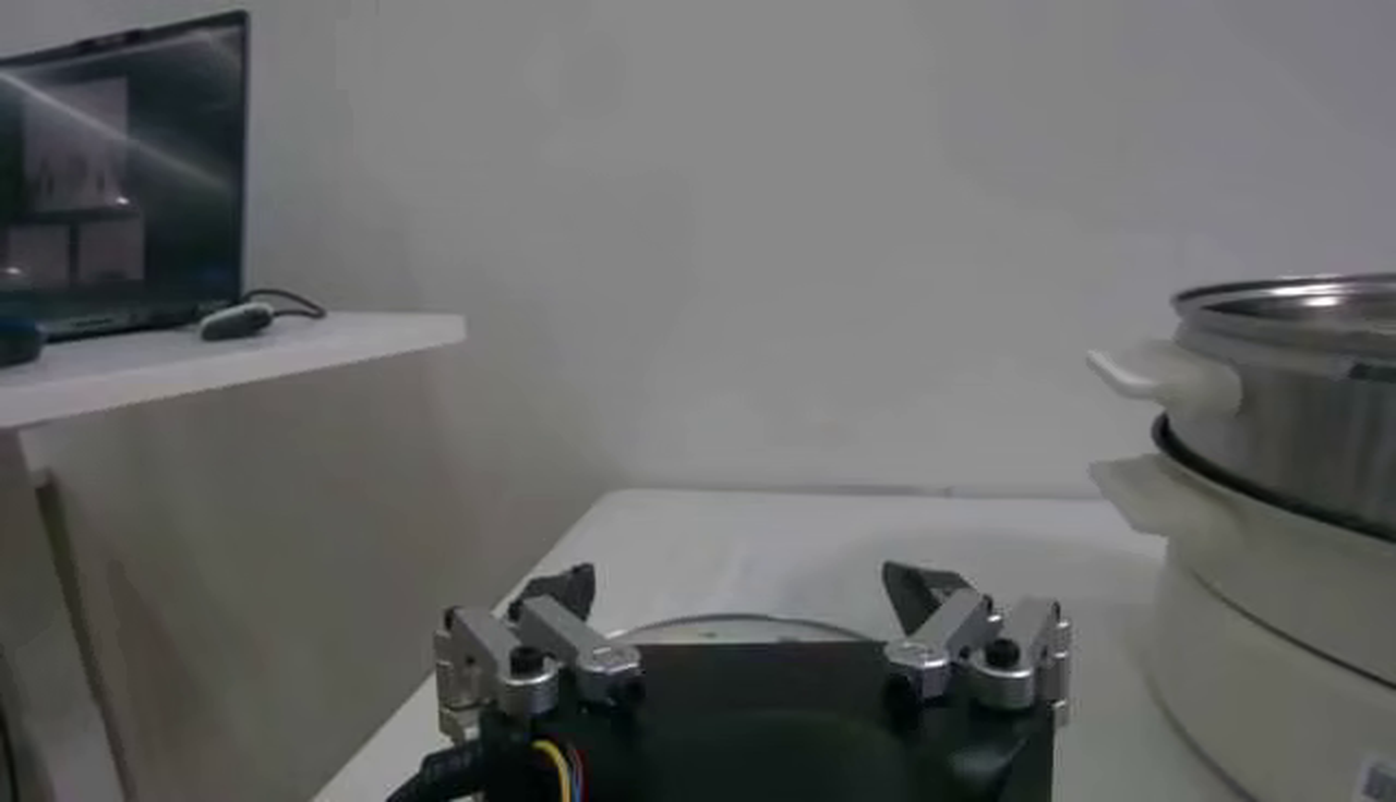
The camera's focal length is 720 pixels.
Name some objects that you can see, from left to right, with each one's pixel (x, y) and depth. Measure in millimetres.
computer mouse: [22, 341]; 399 mm
white shelf: [118, 371]; 352 mm
black laptop: [123, 155]; 665 mm
computer mouse: [238, 321]; 466 mm
round plate: [729, 628]; 492 mm
white electric steamer pot: [1270, 478]; 286 mm

